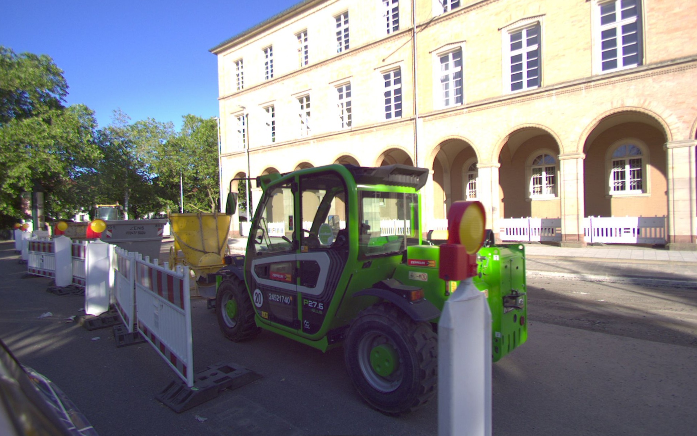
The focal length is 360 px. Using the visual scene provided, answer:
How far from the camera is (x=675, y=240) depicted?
11618mm

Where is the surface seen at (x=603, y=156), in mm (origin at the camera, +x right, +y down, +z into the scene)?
(10983, -2468, 15277)

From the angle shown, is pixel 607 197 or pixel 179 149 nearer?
pixel 607 197

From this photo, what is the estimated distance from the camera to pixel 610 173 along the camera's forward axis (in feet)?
49.9

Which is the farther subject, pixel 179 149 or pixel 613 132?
pixel 179 149

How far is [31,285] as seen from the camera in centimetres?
900

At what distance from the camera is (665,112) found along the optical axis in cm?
1166

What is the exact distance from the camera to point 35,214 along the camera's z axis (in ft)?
100

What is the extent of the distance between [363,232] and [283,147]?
2027 cm

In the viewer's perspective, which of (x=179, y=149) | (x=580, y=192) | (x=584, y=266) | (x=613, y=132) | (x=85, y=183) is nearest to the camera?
(x=584, y=266)

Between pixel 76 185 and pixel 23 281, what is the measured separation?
38727 millimetres

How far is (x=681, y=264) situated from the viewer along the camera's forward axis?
9.62 m

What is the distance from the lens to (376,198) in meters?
3.08

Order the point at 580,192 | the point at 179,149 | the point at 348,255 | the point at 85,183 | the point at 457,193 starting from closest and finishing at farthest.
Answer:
the point at 457,193, the point at 348,255, the point at 580,192, the point at 85,183, the point at 179,149

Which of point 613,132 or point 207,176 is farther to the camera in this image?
point 207,176

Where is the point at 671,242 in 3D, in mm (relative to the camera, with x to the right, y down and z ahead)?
(10539, 793, 11641)

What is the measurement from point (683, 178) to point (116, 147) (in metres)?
41.5

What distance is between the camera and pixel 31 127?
25.2 metres

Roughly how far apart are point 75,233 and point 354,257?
1708cm

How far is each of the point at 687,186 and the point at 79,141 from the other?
37.3 metres

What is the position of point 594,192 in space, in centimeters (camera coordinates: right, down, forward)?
(1075, -102, 1551)

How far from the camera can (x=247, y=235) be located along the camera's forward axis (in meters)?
4.03

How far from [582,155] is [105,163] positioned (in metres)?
40.4
